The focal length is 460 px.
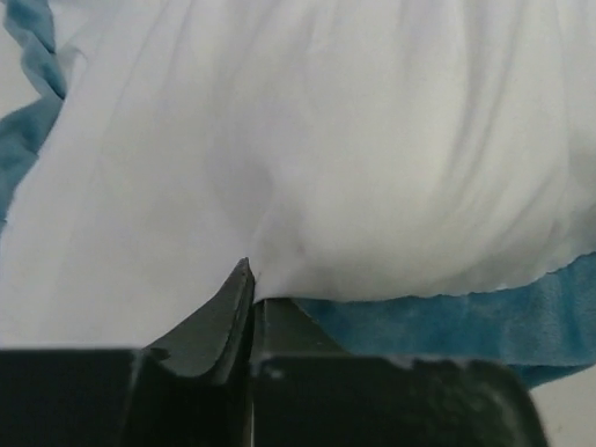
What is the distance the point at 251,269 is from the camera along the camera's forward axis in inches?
5.05

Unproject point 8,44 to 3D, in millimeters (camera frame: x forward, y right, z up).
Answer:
(339, -229, 142)

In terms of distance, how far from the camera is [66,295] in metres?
0.201

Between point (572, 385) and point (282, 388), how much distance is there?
1.399 ft

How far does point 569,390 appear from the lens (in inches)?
14.63

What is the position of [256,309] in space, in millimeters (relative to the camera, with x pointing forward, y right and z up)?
(99, -9, -19)

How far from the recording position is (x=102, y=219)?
7.89 inches

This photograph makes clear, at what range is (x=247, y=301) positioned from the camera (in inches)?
4.04

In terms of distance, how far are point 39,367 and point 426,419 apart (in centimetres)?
2.6

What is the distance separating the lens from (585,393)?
1.228ft

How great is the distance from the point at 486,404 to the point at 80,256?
0.205 meters

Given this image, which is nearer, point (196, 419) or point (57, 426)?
point (57, 426)

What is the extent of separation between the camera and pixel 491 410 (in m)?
0.030

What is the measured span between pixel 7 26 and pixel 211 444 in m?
0.401

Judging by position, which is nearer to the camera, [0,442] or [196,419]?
[0,442]

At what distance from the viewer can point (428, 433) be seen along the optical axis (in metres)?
0.029

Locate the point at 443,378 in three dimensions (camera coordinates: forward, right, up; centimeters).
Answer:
(3.1, 1.0, -1.0)

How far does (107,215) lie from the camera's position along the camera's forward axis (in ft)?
0.655
